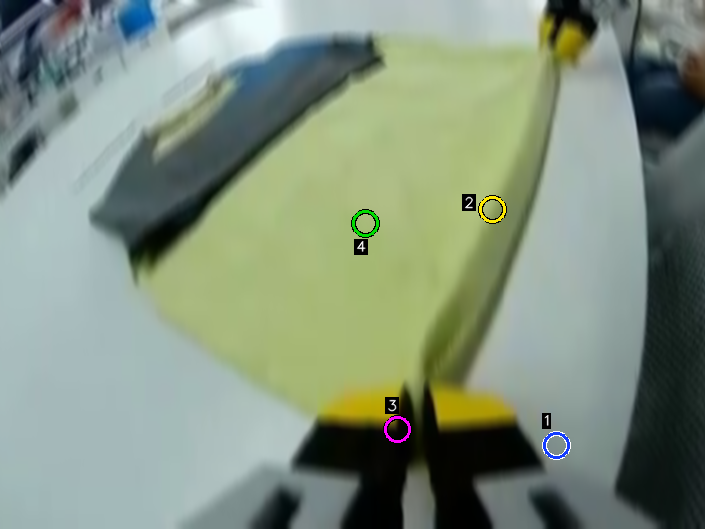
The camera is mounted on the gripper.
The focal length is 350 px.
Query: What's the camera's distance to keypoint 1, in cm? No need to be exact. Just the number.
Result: 11
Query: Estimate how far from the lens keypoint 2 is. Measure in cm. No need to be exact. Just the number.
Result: 17
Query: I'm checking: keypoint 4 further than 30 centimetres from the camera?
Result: nope
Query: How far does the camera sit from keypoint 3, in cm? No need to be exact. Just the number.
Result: 9
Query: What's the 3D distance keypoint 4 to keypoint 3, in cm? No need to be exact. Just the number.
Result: 13
